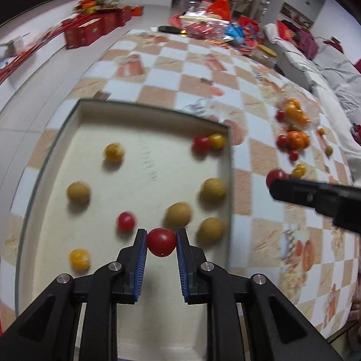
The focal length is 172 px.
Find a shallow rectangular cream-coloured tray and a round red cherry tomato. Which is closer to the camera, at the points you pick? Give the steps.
Shallow rectangular cream-coloured tray: pixel (132, 111), depth: about 20.7 cm
Round red cherry tomato: pixel (161, 241), depth: about 11.2 cm
Comparison: 11.2 < 20.7
Closer to the camera: round red cherry tomato
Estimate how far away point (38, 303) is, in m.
0.047
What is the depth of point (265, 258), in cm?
18.4
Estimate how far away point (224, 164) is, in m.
0.203
